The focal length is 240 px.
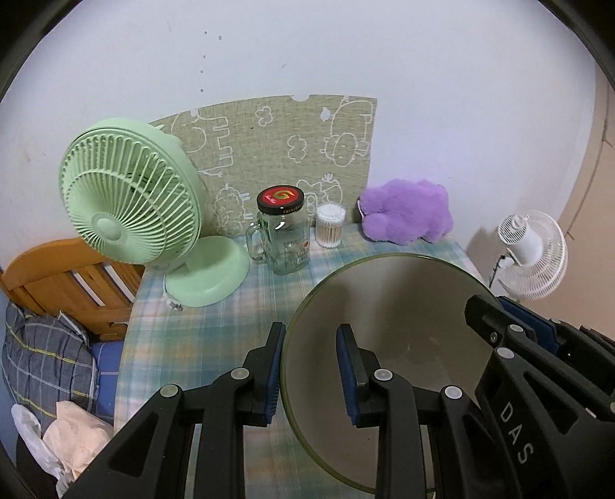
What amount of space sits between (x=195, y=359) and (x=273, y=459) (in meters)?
0.18

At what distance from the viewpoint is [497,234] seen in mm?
675

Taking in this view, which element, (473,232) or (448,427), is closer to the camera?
(448,427)

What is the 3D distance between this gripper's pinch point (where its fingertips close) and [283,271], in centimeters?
28.9

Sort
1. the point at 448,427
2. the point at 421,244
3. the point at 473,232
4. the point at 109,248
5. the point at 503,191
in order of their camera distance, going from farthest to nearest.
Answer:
the point at 473,232
the point at 503,191
the point at 421,244
the point at 109,248
the point at 448,427

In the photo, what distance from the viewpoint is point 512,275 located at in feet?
1.72

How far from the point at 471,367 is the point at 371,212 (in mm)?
390

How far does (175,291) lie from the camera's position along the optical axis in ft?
1.23

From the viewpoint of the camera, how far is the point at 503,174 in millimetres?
481

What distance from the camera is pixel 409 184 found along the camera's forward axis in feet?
1.43

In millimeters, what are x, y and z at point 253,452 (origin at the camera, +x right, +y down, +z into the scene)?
(-70, 229, 220)

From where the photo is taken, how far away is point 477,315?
0.10 metres

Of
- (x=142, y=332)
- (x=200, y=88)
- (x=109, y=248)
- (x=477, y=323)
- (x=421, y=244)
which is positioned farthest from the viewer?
(x=421, y=244)

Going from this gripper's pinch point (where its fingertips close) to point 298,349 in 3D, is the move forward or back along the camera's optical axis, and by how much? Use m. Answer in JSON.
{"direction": "back", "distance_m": 0.029}

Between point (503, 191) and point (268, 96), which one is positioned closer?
point (268, 96)

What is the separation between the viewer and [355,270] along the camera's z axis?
120mm

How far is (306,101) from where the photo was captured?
12.97 inches

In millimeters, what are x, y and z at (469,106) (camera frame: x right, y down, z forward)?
(352, -358, 338)

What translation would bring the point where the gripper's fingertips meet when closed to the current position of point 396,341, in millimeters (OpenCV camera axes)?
(54, 11, 4)

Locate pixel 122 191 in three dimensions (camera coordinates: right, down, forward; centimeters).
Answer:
(-17.7, -7.3, 16.3)

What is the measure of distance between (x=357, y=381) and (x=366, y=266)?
0.212 feet

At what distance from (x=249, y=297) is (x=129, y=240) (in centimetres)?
22.1

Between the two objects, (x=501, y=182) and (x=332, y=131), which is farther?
(x=501, y=182)

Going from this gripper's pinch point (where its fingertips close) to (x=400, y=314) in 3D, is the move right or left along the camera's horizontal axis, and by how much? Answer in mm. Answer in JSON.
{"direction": "right", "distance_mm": 54}

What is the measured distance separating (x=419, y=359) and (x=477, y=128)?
0.57 metres

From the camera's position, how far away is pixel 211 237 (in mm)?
466
